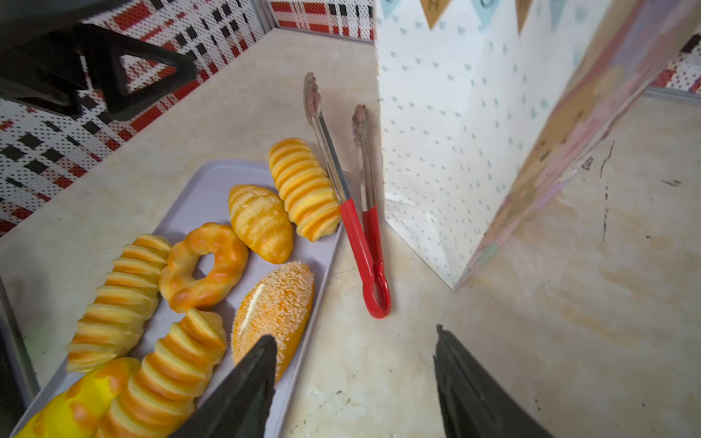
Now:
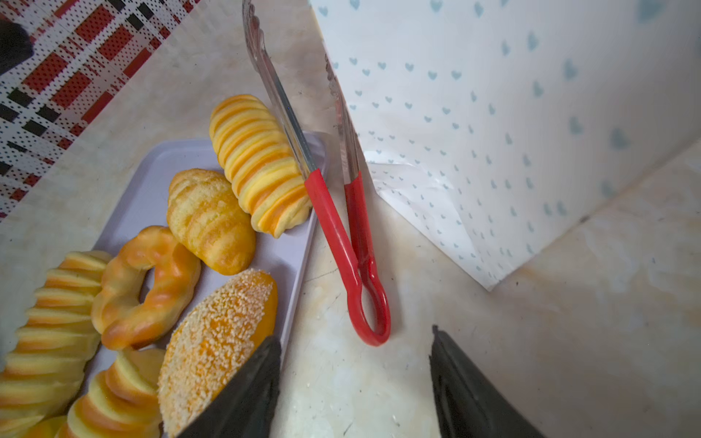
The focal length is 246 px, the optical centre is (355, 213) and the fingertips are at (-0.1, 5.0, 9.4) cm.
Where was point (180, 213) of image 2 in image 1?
[246, 215]
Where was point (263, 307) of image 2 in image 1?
[311, 288]
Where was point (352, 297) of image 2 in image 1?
[366, 285]
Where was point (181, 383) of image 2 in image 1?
[264, 327]
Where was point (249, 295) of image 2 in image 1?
[304, 278]
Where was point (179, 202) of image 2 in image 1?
[246, 207]
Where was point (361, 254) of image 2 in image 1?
[373, 259]
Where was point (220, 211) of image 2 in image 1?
[274, 218]
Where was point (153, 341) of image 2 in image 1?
[210, 306]
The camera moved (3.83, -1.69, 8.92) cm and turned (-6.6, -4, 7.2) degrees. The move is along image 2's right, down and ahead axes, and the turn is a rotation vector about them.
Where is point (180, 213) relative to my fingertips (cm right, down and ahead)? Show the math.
Same point in image 1: (246, 215)
Lens distortion: small
Corrected for the turn = (246, 215) rotated by (6.6, 4, -7.2) degrees = (265, 199)
Parallax in x = 265 - 180 = 85 px
Pixels from centre = 265 - 355 = -90 px
Depth = (focal length × move right - pixels from centre × move ahead) / parallax = (246 × 3.83 - (-90) × 8.92) / 85 = (942.18 - (-802.8)) / 85 = 1744.98 / 85 = 20.5 cm
Right of the camera = (x - centre x) × depth / focal length = (180 - 355) × 20.5 / 246 = -14.6 cm
Down from the camera = (y - centre y) × depth / focal length = (213 - 213) × 20.5 / 246 = 0.0 cm
From the fingertips = (right, down, depth) - fingertips = (-14.6, 0.0, 20.5) - (-0.1, 5.0, 9.4) = (-14.5, -5.0, 11.1) cm
Is that point where the fingertips would close? no
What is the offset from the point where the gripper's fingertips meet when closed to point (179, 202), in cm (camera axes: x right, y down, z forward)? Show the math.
Same point in image 1: (246, 207)
Lens distortion: small
Corrected for the turn = (246, 207) rotated by (6.6, 4, -7.2) degrees = (264, 191)
Parallax in x = 264 - 179 = 85 px
Pixels from centre = 264 - 355 = -91 px
Depth = (focal length × move right - pixels from centre × move ahead) / parallax = (246 × 3.83 - (-91) × 8.92) / 85 = (942.18 - (-811.72)) / 85 = 1753.9 / 85 = 20.6 cm
Right of the camera = (x - centre x) × depth / focal length = (179 - 355) × 20.6 / 246 = -14.7 cm
Down from the camera = (y - centre y) × depth / focal length = (202 - 213) × 20.6 / 246 = -0.9 cm
From the fingertips = (right, down, depth) - fingertips = (-14.7, -0.9, 20.6) - (-0.1, 5.0, 9.4) = (-14.6, -5.9, 11.2) cm
Is that point where the fingertips would close? no
